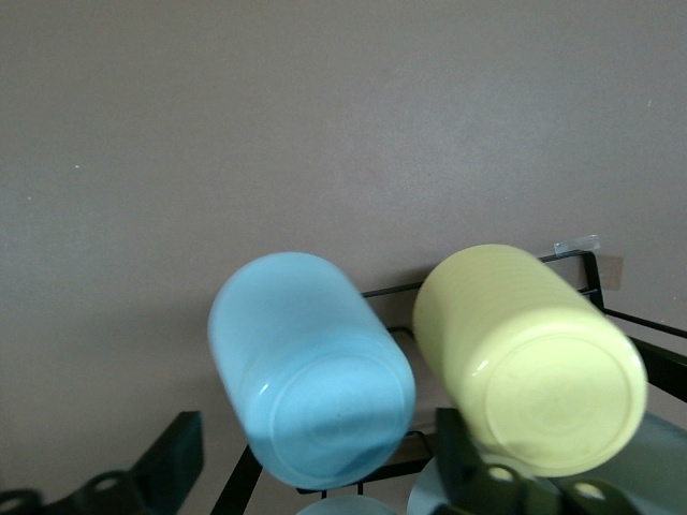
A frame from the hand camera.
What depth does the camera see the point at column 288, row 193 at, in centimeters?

28.5

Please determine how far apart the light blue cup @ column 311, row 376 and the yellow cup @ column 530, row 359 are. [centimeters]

6.8

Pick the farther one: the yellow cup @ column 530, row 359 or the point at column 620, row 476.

point at column 620, row 476

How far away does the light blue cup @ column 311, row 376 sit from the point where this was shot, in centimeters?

13.1

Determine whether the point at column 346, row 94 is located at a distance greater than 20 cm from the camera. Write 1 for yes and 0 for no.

1

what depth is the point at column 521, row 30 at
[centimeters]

27.5

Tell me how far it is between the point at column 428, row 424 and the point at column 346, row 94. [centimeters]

23.8

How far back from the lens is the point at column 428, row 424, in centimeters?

29.8

